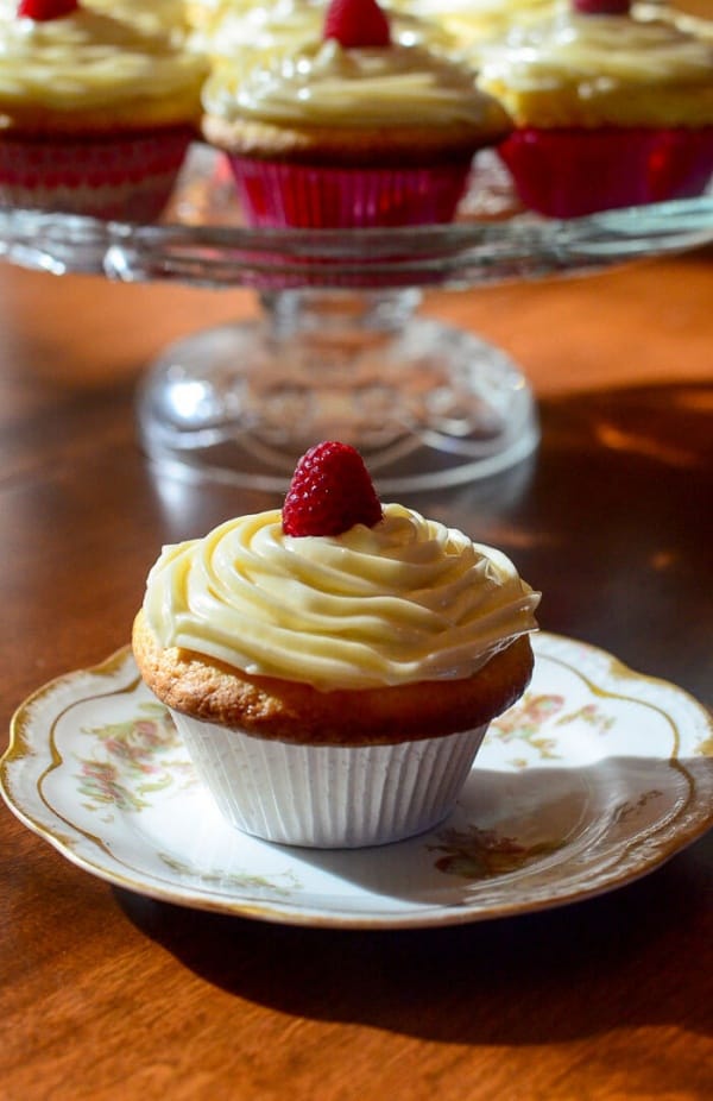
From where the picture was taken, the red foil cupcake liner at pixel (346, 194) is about 64 cm away.
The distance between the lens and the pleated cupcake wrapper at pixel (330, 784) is 44 cm.
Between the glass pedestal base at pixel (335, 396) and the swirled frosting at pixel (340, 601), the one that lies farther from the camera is the glass pedestal base.
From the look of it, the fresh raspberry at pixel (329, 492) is 45 cm from the camera.
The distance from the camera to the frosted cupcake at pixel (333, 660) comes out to 43 cm.
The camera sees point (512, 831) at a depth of 45 cm.
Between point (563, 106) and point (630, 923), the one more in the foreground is point (630, 923).
